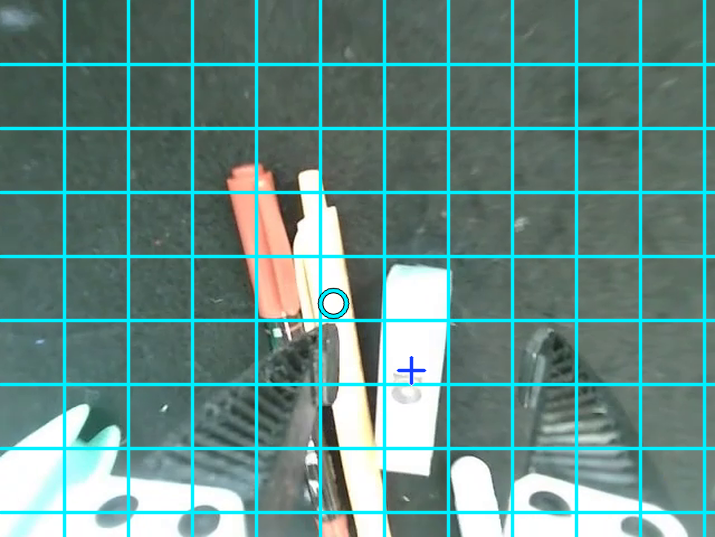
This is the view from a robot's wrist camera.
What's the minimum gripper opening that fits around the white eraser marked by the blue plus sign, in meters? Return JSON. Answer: {"value_m": 0.02}
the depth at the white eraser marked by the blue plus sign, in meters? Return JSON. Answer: {"value_m": 0.15}
